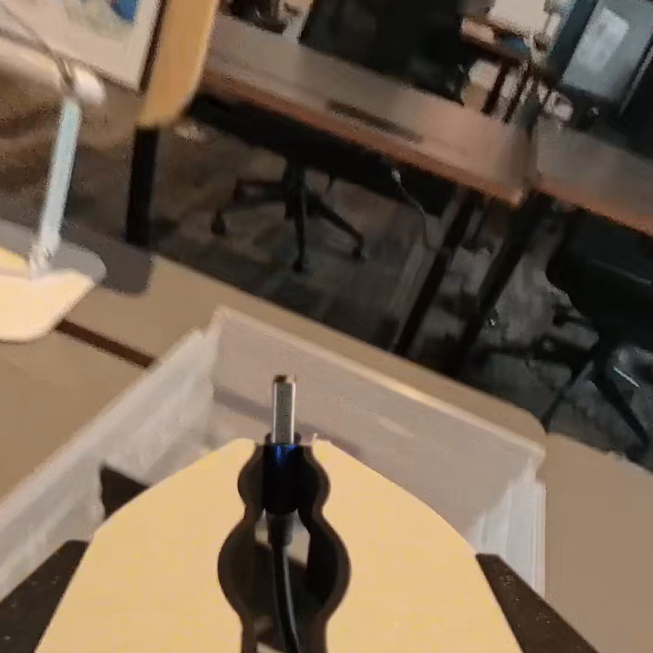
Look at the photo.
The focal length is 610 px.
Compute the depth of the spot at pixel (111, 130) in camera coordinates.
327.8cm.
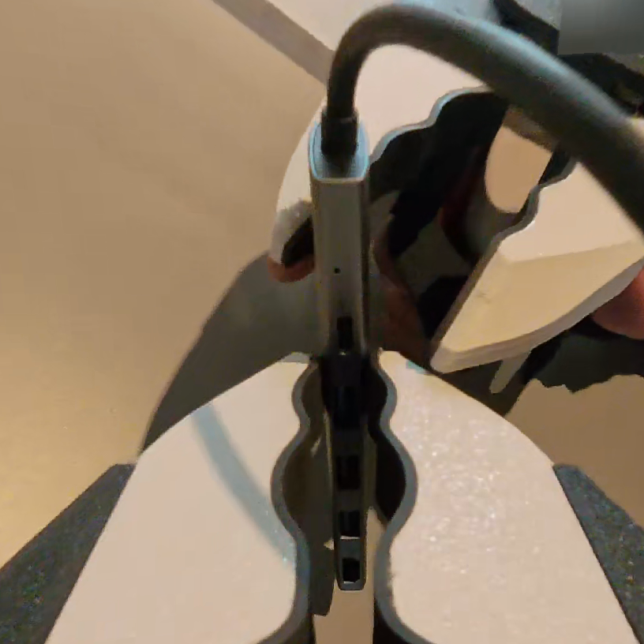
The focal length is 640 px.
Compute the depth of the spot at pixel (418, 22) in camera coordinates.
7.7cm.
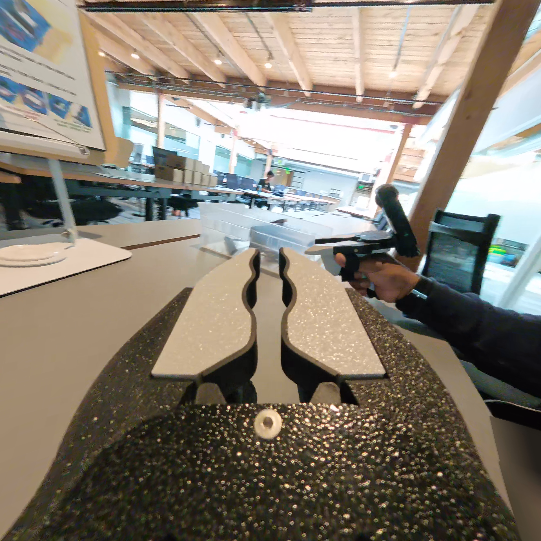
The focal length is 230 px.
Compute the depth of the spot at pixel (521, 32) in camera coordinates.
117.5cm.
